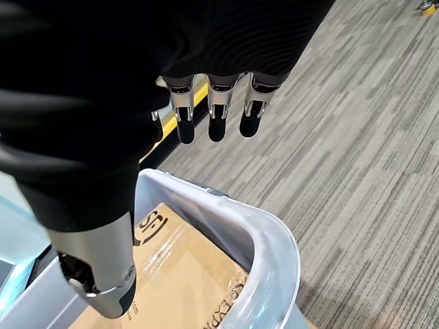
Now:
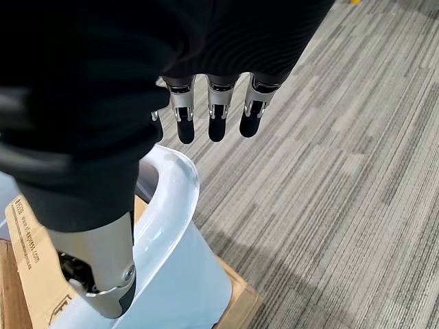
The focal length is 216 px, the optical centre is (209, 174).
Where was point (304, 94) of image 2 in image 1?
[385, 116]
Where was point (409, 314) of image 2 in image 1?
out of view
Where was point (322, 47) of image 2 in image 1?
[397, 65]
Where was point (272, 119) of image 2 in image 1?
[348, 148]
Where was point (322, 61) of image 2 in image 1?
[400, 79]
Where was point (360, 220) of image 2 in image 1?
out of view
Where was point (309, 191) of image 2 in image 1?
[414, 232]
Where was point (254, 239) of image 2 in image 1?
[346, 293]
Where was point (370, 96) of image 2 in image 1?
out of view
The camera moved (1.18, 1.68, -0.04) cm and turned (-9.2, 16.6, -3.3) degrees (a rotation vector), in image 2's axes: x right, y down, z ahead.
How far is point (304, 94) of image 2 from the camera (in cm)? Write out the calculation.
Match in image 1: (385, 116)
Lens distortion: small
With the camera's turn undone = (385, 116) rotated by (9.2, -16.6, 3.3) degrees = (308, 98)
Parallax in x = 308 - 304 = 4 px, too small to triangulate
Estimated depth: about 82.8 cm
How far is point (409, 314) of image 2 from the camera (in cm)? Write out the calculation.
Match in image 1: out of view, so can't triangulate
Estimated depth: about 40.3 cm
